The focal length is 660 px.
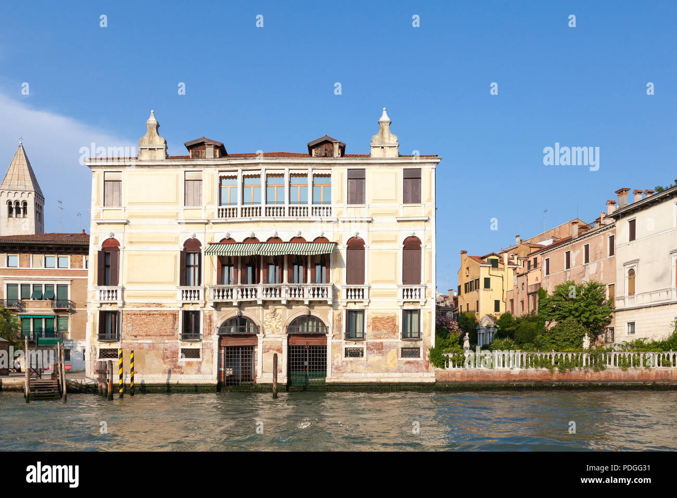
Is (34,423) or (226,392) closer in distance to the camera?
(34,423)

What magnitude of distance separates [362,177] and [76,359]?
22.8m

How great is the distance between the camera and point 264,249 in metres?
27.9

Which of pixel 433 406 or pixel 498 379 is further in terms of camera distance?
pixel 498 379

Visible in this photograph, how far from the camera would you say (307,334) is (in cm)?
2853

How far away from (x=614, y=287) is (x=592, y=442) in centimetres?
2237

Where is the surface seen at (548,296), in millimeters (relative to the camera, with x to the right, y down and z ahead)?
(12573, 2858, 39562)

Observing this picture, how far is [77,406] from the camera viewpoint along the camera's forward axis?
2438 cm

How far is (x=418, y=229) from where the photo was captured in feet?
93.3

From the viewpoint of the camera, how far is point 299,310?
28.6 meters

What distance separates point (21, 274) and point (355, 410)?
27.2m

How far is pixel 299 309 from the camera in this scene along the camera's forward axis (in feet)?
93.8

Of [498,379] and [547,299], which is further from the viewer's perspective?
[547,299]

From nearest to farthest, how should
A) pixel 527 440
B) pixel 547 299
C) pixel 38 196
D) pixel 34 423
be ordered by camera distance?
1. pixel 527 440
2. pixel 34 423
3. pixel 547 299
4. pixel 38 196

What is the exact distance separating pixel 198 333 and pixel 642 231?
73.6ft

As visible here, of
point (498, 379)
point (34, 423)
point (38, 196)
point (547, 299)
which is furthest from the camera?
point (38, 196)

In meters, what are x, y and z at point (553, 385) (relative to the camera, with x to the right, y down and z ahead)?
(9.10, 5.78, 27.88)

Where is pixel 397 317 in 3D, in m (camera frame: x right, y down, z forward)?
(2.54, 2.95, 28.38)

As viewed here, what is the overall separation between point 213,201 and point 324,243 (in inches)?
207

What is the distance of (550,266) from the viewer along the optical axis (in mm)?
45281

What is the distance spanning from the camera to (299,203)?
28.9 m

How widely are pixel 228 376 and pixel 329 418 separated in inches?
386

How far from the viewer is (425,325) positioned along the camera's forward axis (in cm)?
2836
